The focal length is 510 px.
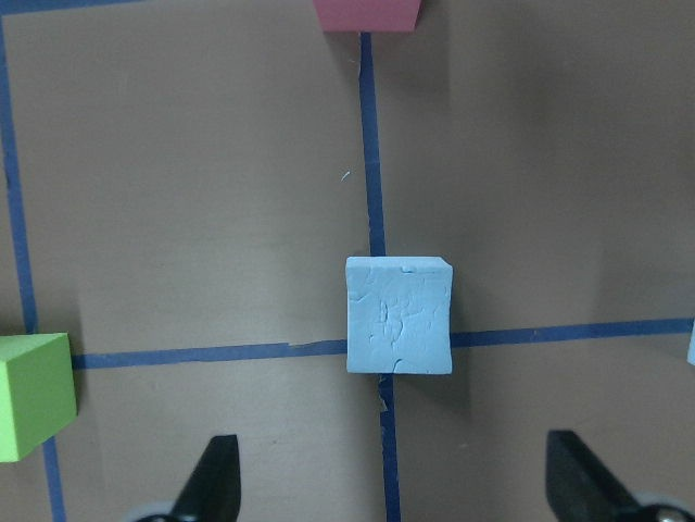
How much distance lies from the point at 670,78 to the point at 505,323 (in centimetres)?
19.8

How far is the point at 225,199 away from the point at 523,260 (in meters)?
0.216

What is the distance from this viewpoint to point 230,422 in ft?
1.255

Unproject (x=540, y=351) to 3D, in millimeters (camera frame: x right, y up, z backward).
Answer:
(133, -67, -368)

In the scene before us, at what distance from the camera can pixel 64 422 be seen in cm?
36.1

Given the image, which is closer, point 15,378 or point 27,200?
point 15,378

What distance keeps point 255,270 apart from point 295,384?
0.090 metres

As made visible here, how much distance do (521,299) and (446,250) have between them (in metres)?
0.065

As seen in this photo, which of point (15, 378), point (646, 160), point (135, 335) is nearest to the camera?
point (15, 378)

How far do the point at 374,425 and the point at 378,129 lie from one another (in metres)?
0.216

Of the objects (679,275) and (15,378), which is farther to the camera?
(679,275)

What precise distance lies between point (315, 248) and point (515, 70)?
183 mm

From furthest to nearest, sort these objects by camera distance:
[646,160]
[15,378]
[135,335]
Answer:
[135,335] > [646,160] > [15,378]

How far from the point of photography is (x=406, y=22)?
1.059 ft

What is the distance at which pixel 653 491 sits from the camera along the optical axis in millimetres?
380

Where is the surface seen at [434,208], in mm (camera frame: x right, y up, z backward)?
(55, 36, -357)

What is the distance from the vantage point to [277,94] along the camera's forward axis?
0.349 m

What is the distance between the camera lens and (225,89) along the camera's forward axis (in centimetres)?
35.0

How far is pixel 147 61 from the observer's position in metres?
0.349

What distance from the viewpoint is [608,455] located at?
1.237ft

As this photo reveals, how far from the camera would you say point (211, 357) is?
376 millimetres

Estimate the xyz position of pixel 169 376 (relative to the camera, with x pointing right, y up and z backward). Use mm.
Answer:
(-139, -87, -379)

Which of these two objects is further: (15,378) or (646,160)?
(646,160)
